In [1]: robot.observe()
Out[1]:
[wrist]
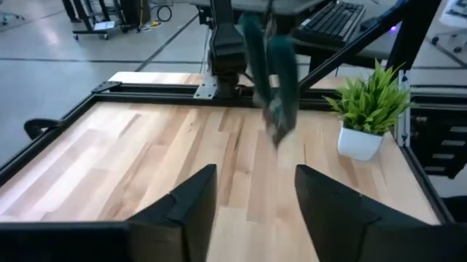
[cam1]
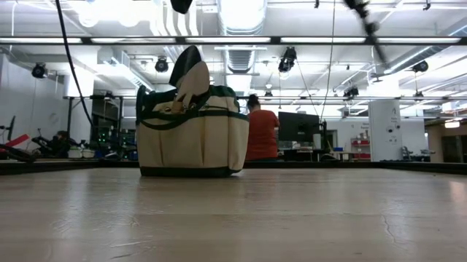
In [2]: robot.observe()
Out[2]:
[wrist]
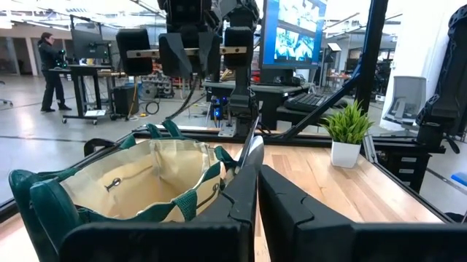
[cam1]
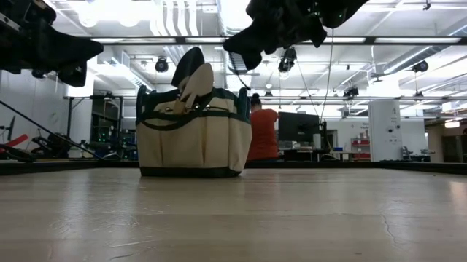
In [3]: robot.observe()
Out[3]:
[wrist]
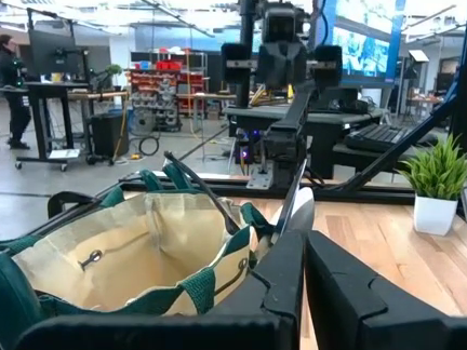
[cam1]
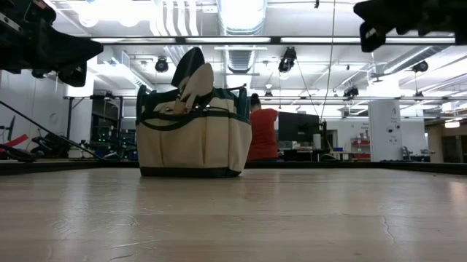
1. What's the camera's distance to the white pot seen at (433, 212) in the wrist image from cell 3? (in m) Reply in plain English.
I'd say 0.46 metres.
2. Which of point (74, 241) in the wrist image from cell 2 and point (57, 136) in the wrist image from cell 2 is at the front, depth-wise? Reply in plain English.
Point (74, 241) in the wrist image from cell 2 is nearer the lens.
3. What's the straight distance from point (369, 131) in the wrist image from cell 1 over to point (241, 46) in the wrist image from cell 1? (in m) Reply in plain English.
I'd say 0.29 metres.
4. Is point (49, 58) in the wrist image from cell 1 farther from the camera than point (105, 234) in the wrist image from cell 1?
Yes
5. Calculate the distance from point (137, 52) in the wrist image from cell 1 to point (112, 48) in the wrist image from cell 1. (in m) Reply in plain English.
Roughly 0.47 metres in a straight line.
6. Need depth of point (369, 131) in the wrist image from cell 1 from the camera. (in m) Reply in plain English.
I'd say 0.36 metres.
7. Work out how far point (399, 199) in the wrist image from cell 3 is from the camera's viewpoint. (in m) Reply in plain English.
The camera is 0.56 metres from point (399, 199) in the wrist image from cell 3.
